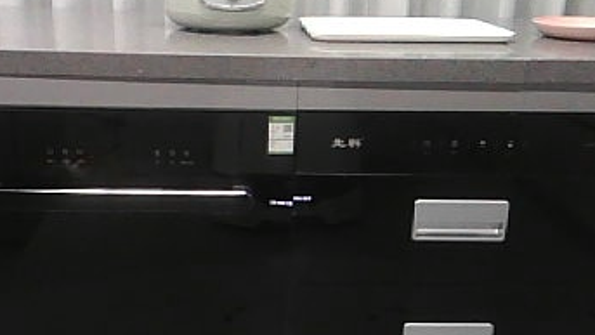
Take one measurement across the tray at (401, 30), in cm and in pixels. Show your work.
Actual size ≈ 39.4 cm
Opposite edges: (300, 29), (514, 32)
Apparent size = √((514 - 300)² + (32 - 29)²) = 214 px
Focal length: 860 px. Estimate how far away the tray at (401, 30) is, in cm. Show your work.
Distance from the camera = focal length · actual size / apparent size = 860 · 39.4 / 214 = 158.3 cm
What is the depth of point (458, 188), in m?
1.470
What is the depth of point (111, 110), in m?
1.393
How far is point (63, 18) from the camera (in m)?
1.762
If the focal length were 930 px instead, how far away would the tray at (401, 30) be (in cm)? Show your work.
Distance from the camera = focal length · actual size / apparent size = 930 · 39.4 / 214 = 171.2 cm
